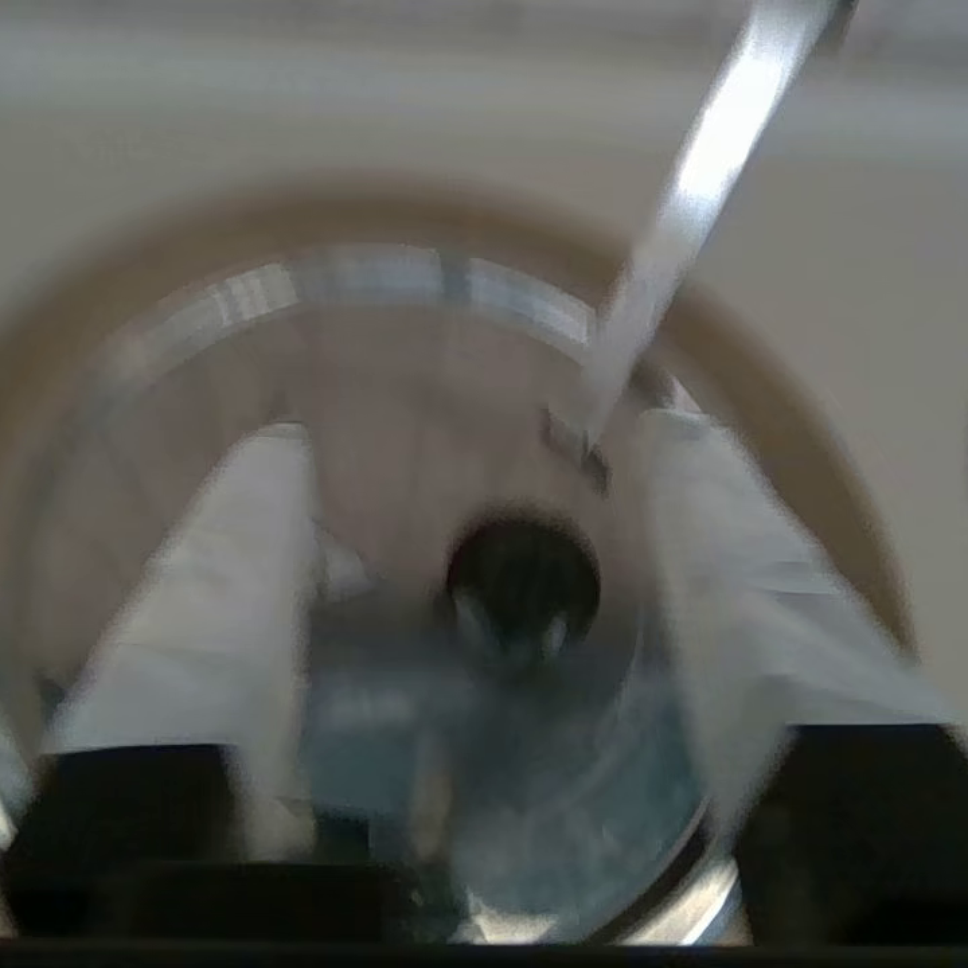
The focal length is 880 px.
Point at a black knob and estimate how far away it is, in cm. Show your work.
Location: (522, 582)
Edge pixels: (451, 557), (596, 611)
Size in the image = sqrt((596 - 451)**2 + (611 - 557)**2) = 155 px
Real size ~ 4.4 cm
Depth = focal length * real size / size in the image = 880 * 4.4 / 155 = 25.0 cm
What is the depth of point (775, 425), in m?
0.32
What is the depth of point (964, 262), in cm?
35.9
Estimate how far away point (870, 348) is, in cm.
33.7
